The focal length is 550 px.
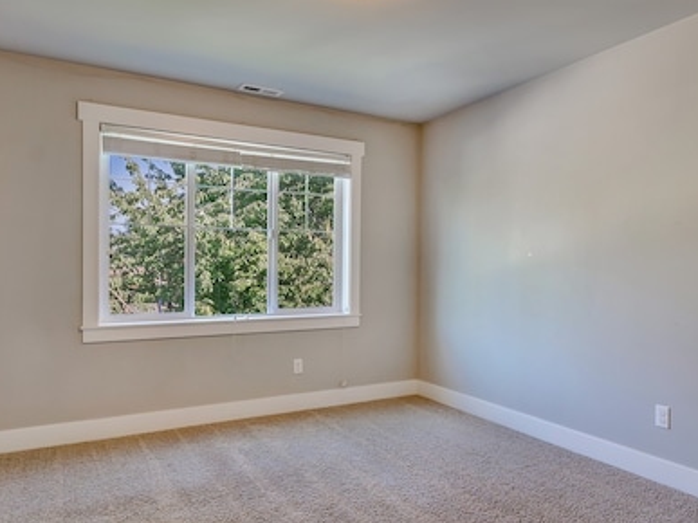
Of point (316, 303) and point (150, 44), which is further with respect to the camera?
point (316, 303)

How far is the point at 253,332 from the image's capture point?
13.9 feet

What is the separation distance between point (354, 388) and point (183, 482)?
6.36ft

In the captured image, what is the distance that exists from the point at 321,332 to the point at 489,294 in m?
1.39

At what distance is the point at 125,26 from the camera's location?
313cm

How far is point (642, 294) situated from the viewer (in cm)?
299

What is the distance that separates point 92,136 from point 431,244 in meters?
2.68

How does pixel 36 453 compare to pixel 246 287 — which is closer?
pixel 36 453

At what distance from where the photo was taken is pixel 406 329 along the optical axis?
4913mm

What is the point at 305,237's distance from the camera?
4.55 m

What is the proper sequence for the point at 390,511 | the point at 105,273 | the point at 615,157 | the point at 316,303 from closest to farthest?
the point at 390,511 → the point at 615,157 → the point at 105,273 → the point at 316,303

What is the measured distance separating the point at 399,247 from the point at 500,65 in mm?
1824

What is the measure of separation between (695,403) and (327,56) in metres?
2.86

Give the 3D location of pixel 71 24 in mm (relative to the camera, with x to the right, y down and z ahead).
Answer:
(-1455, -1238, 3141)

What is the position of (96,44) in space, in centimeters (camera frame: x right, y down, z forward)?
(-144, -123, 339)

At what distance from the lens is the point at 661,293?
9.49 ft

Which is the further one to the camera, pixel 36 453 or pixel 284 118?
pixel 284 118

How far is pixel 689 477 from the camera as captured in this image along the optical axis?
8.80 feet

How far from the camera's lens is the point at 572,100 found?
3.47 m

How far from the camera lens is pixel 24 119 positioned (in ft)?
11.8

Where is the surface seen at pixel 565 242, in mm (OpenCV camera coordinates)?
(1404, -116, 3496)

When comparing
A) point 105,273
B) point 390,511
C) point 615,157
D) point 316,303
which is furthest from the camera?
point 316,303

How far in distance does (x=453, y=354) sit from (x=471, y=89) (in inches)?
81.3
